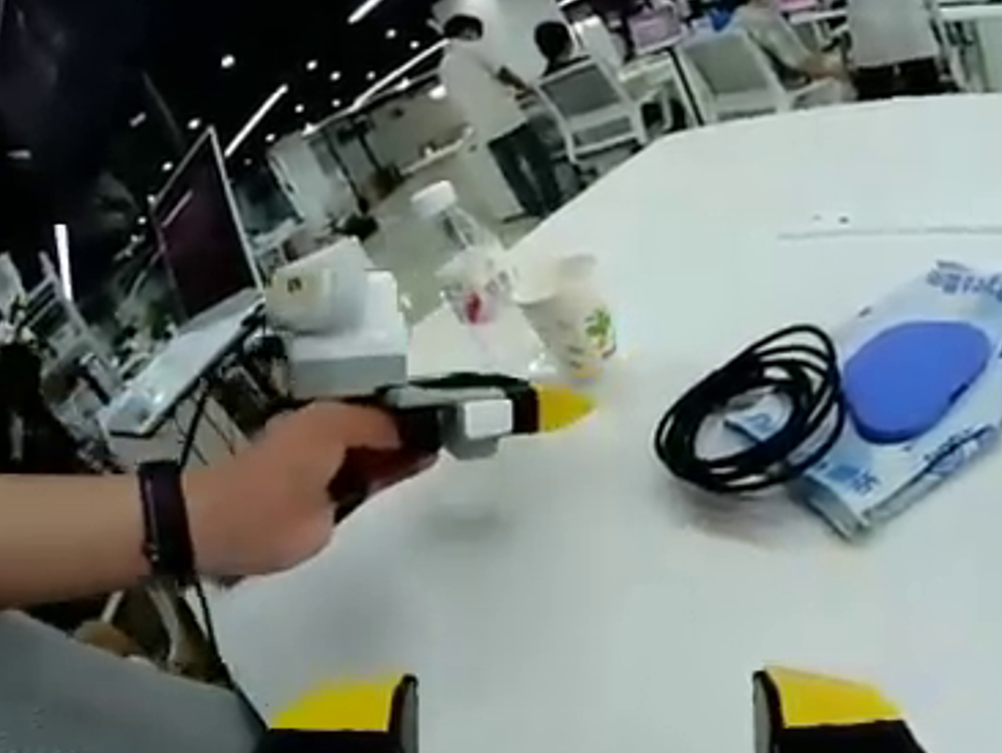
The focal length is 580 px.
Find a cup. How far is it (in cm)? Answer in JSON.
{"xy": [557, 294], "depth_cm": 38.2}
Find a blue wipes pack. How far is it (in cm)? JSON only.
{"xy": [940, 360], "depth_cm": 27.9}
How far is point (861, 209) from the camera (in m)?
0.485
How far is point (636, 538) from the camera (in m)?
0.294
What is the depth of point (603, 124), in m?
2.718
